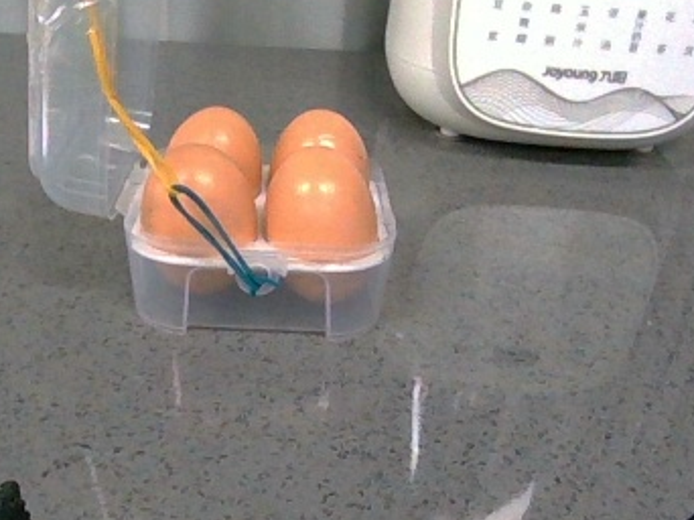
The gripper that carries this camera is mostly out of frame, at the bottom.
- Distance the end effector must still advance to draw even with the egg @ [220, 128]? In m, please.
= 0.24
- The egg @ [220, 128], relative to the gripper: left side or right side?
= left
